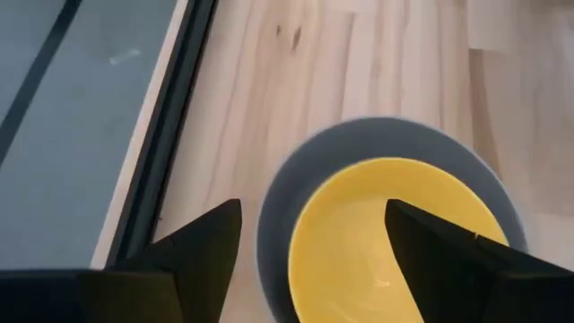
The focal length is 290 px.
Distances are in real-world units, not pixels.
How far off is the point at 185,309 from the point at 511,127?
0.29 meters

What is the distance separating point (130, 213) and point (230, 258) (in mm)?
157

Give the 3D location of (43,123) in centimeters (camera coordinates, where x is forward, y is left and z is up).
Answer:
(93.4, 80.0, 13.4)

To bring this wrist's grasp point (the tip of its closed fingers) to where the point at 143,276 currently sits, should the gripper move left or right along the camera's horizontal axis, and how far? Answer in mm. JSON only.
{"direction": "left", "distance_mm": 35}

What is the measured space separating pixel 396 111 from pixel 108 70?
1.08 metres

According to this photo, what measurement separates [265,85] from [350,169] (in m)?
0.13

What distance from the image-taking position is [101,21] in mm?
1067

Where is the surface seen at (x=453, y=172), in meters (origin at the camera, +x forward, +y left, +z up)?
(0.186, -0.106, -0.005)

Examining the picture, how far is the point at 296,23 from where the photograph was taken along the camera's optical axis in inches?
10.88

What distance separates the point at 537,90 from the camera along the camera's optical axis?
26.3 cm

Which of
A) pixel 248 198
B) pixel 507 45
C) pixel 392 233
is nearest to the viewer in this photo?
pixel 392 233

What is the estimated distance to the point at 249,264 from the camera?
211 mm

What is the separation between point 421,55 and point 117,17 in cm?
120.1

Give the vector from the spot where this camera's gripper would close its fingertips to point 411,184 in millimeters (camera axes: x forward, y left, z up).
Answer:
(59, -61, 8)

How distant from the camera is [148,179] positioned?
0.22 m

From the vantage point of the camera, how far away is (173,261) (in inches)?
2.47

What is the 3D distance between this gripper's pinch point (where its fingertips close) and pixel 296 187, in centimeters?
8.8

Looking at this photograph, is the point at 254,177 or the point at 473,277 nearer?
the point at 473,277

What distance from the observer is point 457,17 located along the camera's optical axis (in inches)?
11.23

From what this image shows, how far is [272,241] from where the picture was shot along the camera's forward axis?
0.18 meters

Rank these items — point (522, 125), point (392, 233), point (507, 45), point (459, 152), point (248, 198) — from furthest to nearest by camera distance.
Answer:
point (507, 45) → point (522, 125) → point (248, 198) → point (459, 152) → point (392, 233)

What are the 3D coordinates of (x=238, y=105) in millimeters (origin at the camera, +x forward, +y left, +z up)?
(249, 44, 51)

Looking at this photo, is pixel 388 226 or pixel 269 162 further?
pixel 269 162

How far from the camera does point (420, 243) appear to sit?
0.273ft

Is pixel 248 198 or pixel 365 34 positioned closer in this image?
pixel 248 198

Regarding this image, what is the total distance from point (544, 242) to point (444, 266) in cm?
22.0

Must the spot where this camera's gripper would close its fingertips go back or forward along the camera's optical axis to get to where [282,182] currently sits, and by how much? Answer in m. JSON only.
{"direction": "forward", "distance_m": 0.077}
